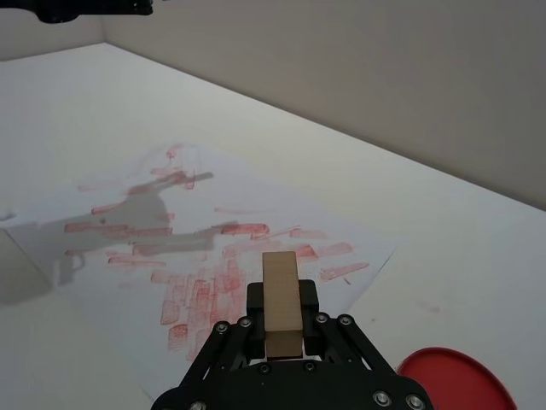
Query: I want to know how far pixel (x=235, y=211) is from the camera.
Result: Approx. 31.5 centimeters
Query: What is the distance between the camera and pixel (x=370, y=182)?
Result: Approx. 35.3 centimeters
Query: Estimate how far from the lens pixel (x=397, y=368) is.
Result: Approx. 20.7 centimeters
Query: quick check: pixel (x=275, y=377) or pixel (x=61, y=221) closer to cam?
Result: Pixel (x=275, y=377)
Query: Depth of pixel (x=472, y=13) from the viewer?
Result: Approx. 30.2 centimeters
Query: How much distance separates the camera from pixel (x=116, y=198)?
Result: Approx. 32.6 centimeters
